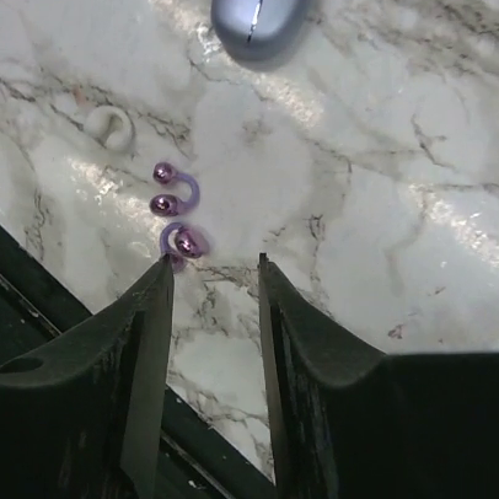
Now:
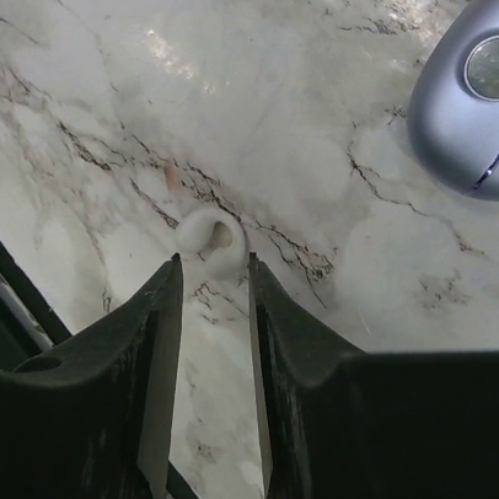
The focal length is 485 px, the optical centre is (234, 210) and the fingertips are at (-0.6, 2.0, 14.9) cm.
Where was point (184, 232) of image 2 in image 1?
[90, 126]
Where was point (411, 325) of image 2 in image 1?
[243, 157]
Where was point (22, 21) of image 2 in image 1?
out of view
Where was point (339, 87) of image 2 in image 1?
[177, 20]
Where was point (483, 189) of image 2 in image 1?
[252, 44]
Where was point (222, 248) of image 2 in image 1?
[116, 131]
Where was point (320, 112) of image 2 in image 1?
[168, 36]
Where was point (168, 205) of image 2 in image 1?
[78, 116]
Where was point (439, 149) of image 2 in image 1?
[226, 27]
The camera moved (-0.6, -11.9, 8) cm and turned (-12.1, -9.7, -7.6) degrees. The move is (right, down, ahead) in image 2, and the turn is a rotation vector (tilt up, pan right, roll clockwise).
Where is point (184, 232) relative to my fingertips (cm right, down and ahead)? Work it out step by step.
Match in image 1: (90, 126)
Lens distortion: small
Corrected for the turn = (90, 126) rotated by (12.1, 9.7, 7.6) degrees = (189, 6)
Disparity in y = 6 - 232 = -226 px
Pixels from centre = 6 - 210 = -204 px
Depth = (focal length · move down - pixels from centre · move ahead) / disparity = (485 · (-11.9) - (-204) · 8) / (-226) = (-5771.5 - (-1632)) / (-226) = -4139.5 / (-226) = 18.3 cm
Right of the camera = (x - centre x) · depth / focal length = (184 - 234) · 18.3 / 485 = -1.9 cm
Down from the camera = (y - centre y) · depth / focal length = (232 - 210) · 18.3 / 485 = 0.8 cm
From the fingertips = (right, down, depth) - fingertips = (-1.9, 0.8, 18.3) - (-0.6, 2.0, 14.9) = (-1.3, -1.2, 3.4) cm
Between the fingers? no
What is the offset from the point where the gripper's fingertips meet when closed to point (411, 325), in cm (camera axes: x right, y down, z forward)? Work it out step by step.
Match in image 1: (243, 157)
Lens distortion: small
Corrected for the turn = (243, 157) rotated by (12.1, 9.7, 7.6) degrees = (343, 55)
Disparity in y = 55 - 325 = -270 px
Pixels from centre = 55 - 210 = -155 px
Depth = (focal length · move down - pixels from centre · move ahead) / disparity = (485 · (-11.9) - (-155) · 8) / (-270) = (-5771.5 - (-1240)) / (-270) = -4531.5 / (-270) = 16.8 cm
Right of the camera = (x - centre x) · depth / focal length = (411 - 234) · 16.8 / 485 = 6.1 cm
Down from the camera = (y - centre y) · depth / focal length = (325 - 210) · 16.8 / 485 = 4.0 cm
From the fingertips = (right, down, depth) - fingertips = (6.1, 4.0, 16.8) - (-0.6, 2.0, 14.9) = (6.7, 2.0, 1.9) cm
Between the fingers? no
